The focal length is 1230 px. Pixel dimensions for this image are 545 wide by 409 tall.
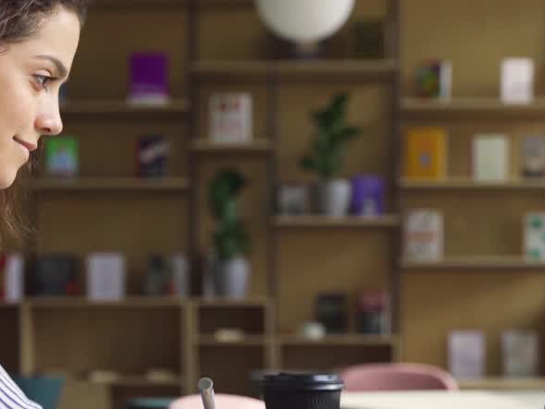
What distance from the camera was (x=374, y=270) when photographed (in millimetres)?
6400

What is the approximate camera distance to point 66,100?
6286 mm

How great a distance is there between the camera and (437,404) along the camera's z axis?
10.2 ft

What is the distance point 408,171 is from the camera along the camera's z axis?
20.5 feet

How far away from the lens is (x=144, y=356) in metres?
6.35

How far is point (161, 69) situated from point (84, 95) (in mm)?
488

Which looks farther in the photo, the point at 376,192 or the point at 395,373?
the point at 376,192

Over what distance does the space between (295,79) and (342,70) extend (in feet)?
0.93

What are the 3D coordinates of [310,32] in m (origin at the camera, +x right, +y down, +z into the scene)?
(0.15, -0.70, 5.03)

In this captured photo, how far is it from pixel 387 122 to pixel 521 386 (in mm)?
1541

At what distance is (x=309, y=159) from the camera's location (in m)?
6.08

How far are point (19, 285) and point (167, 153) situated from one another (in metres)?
1.03

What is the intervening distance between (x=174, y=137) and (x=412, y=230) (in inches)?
52.3

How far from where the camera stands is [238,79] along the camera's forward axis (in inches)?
253

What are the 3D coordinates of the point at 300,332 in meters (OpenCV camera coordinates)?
(0.14, 0.65, 6.25)

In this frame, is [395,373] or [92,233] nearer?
[395,373]

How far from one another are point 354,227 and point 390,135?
20.3 inches

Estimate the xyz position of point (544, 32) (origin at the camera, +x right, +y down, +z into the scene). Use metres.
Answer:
(1.41, -0.89, 6.46)

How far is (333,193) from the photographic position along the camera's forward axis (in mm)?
6119

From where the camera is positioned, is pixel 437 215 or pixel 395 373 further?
pixel 437 215

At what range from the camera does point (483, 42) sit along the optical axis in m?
6.48
